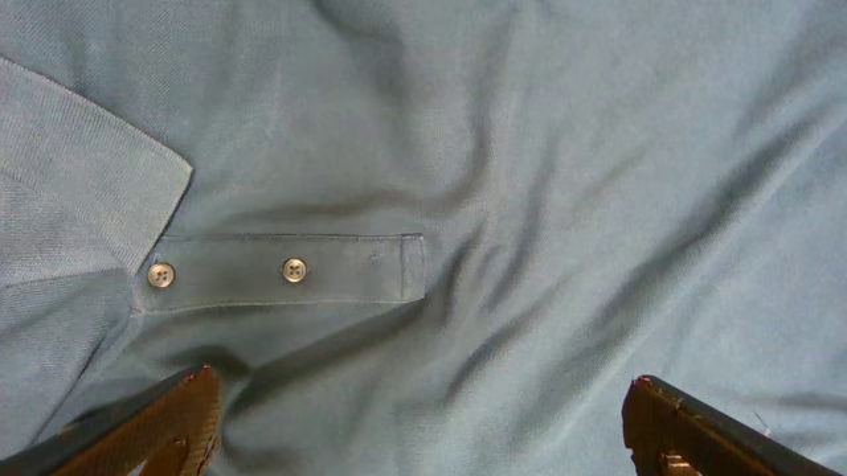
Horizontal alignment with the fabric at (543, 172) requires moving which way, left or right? Right
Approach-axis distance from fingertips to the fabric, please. 16.3 cm
